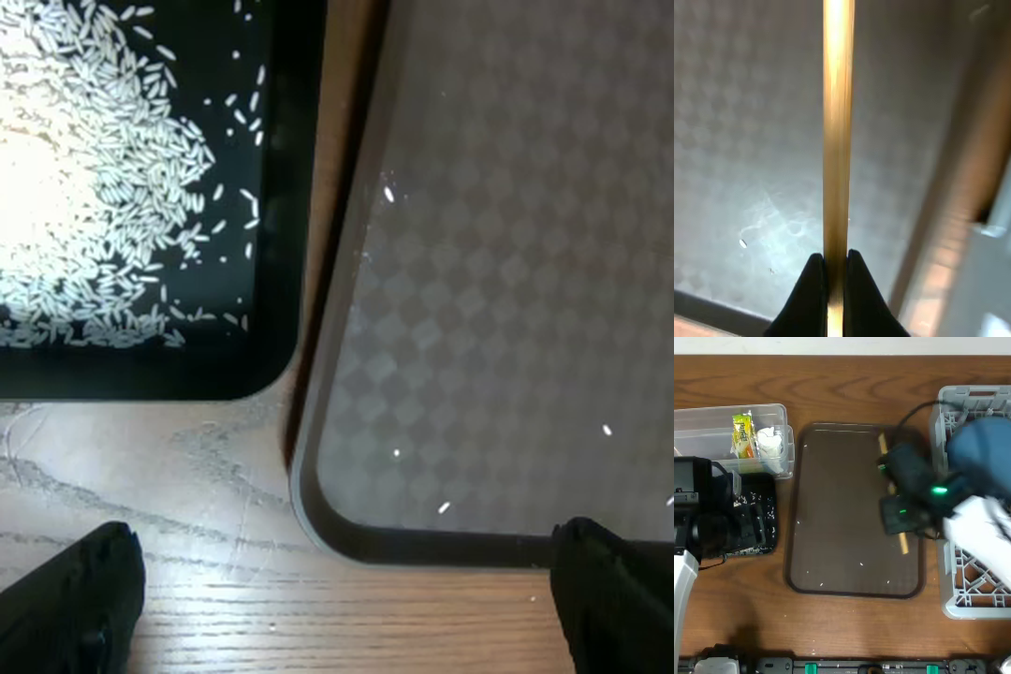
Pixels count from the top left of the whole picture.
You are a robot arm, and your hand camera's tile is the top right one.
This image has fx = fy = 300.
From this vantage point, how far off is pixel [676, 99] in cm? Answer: 22.2 centimetres
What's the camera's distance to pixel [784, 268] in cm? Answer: 23.9 centimetres
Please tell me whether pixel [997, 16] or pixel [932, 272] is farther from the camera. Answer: pixel [932, 272]
